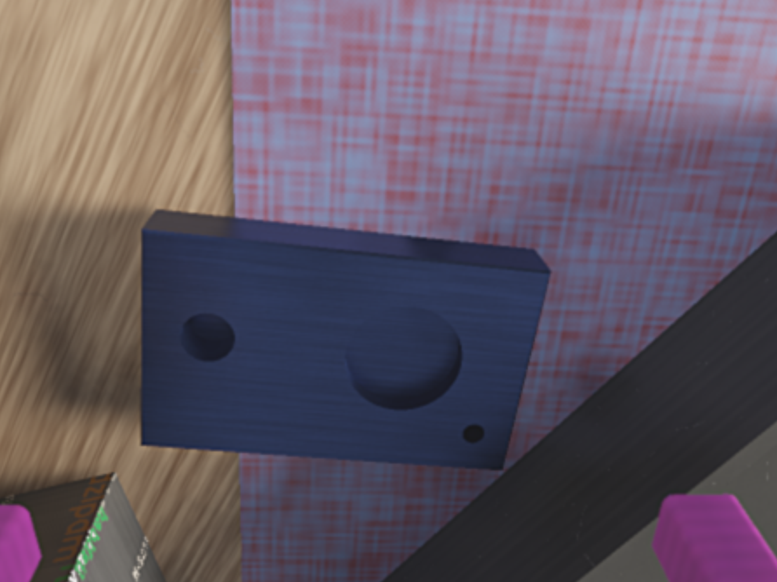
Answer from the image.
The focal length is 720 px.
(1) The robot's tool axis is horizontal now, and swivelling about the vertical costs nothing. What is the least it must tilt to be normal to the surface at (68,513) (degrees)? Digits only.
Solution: 0
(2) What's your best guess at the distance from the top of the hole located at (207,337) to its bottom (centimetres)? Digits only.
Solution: 0.9
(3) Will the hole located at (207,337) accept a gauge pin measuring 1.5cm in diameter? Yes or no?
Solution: No
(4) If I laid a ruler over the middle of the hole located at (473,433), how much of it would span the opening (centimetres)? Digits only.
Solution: 0.5
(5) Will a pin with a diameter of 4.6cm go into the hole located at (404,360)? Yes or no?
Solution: No
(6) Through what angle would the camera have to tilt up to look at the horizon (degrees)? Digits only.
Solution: 66
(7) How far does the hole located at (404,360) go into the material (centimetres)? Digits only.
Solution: 0.5
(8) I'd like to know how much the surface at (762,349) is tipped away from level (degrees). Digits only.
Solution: 90
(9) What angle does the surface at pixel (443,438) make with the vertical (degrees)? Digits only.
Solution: 90
